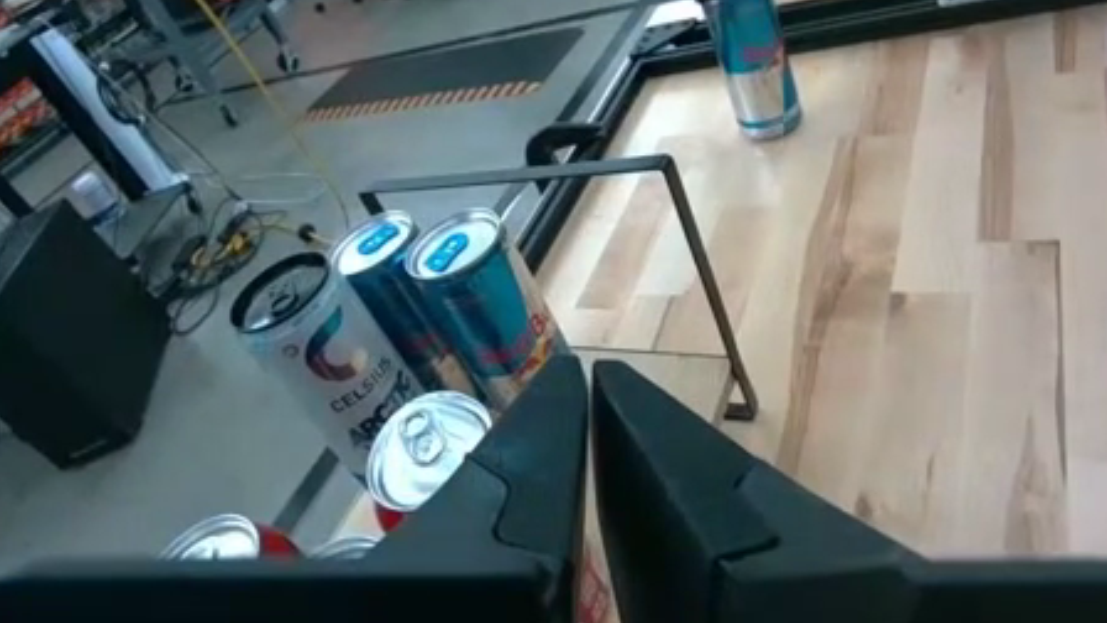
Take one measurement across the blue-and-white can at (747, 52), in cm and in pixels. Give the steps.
Actual size: about 4.8 cm
Edges: (721, 59), (783, 44)
Size in the image = sqrt((783 - 721)^2 + (59 - 44)^2) = 64 px
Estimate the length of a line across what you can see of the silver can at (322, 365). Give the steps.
Actual size: about 5.0 cm
Edges: (290, 392), (374, 323)
Size in the image = sqrt((374 - 290)^2 + (392 - 323)^2) = 109 px
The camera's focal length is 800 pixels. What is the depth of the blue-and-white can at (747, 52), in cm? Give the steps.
Depth = focal length * actual size / size in the image = 800 * 4.8 / 64 = 60.0 cm
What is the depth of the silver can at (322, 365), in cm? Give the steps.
Depth = focal length * actual size / size in the image = 800 * 5.0 / 109 = 36.7 cm
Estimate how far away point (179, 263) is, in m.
3.091
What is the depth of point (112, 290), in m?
2.503
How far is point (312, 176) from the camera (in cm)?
322.9
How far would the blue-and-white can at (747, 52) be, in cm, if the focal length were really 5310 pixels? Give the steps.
Depth = focal length * actual size / size in the image = 5310 * 4.8 / 64 = 398.2 cm
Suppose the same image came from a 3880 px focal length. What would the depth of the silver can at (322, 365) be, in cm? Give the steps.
Depth = focal length * actual size / size in the image = 3880 * 5.0 / 109 = 178.0 cm
